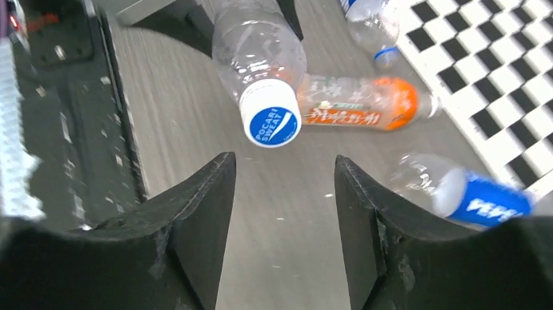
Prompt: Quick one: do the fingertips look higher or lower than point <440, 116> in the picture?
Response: lower

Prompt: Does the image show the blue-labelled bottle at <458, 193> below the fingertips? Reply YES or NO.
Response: YES

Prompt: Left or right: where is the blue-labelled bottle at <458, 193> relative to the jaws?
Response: right

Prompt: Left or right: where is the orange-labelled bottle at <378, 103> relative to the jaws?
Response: right

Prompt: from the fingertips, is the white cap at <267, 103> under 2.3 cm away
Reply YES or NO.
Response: NO

